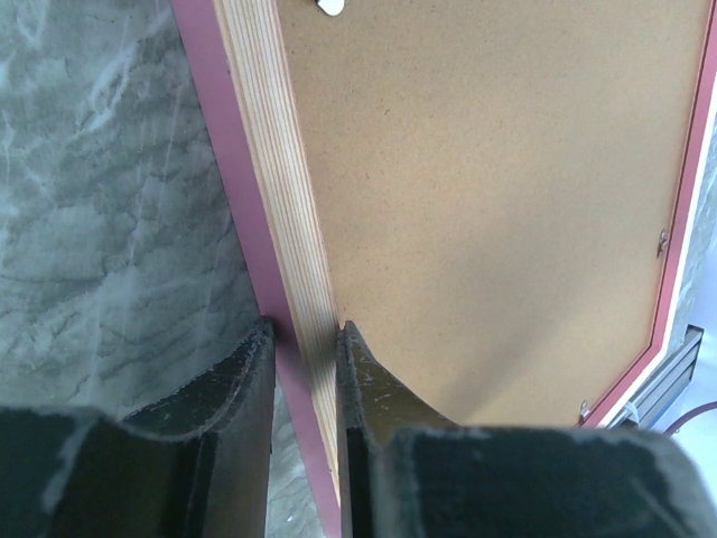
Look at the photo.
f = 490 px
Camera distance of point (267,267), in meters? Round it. 0.13 meters
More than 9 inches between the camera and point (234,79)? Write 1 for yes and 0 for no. 0
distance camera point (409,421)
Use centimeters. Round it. 8 centimeters
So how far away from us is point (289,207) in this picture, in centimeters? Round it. 13 centimeters
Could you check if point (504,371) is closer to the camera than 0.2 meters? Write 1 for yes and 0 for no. 0
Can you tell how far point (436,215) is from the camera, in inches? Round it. 7 inches
